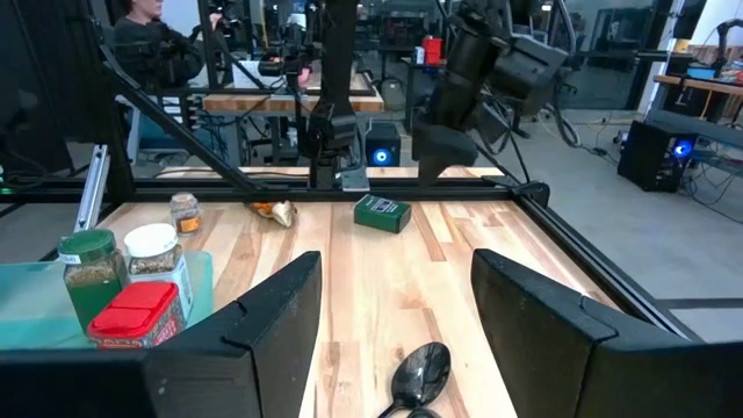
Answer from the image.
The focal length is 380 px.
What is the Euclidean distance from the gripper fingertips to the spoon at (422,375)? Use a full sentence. Measured from the fingertips, the spoon at (422,375) is 27.4 cm away.
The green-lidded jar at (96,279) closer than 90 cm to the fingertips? yes
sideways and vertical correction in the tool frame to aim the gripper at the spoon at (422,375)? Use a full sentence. The alignment correction needed for the spoon at (422,375) in gripper coordinates is 3.7 cm to the right and 20.8 cm down.
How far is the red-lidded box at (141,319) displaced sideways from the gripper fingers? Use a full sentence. To line the gripper up with the red-lidded box at (141,319), it needs to move 19.6 cm to the left.
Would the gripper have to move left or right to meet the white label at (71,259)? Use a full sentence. Aligning the TCP with the white label at (71,259) requires a shift to the left.
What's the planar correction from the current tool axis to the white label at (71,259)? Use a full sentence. In the gripper's own frame, pointing the fingers straight at the white label at (71,259) calls for a shift of 28.0 cm to the left and 10.5 cm down.
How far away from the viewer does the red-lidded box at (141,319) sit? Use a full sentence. Seen from the camera, the red-lidded box at (141,319) lies at a depth of 30.4 cm.
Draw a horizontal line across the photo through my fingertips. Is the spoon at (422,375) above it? No.
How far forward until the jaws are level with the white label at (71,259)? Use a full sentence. Along the tool axis, the white label at (71,259) sits beyond the tool tip by 20.4 cm.
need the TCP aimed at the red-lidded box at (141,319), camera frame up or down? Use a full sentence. Pointing the TCP at the red-lidded box at (141,319) means moving it in the image down.
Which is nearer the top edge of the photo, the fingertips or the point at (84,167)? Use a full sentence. The point at (84,167) is nearer the top of the photo than the fingertips.
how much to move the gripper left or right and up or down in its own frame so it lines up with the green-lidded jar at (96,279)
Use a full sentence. The sideways and vertical offset from the gripper's axis to the green-lidded jar at (96,279) is 26.7 cm to the left and 12.9 cm down.
